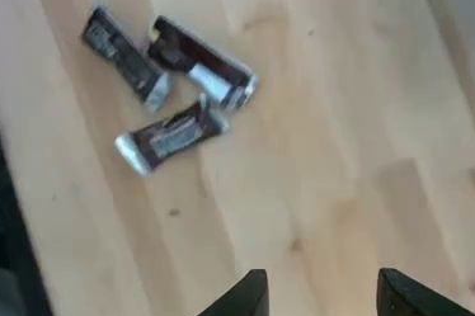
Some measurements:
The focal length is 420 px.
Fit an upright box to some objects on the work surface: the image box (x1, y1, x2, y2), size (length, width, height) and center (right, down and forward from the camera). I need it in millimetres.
1. dark brown chocolate bar: [81, 5, 170, 113]; [78, 26, 18]; [-73, -65, 309] mm

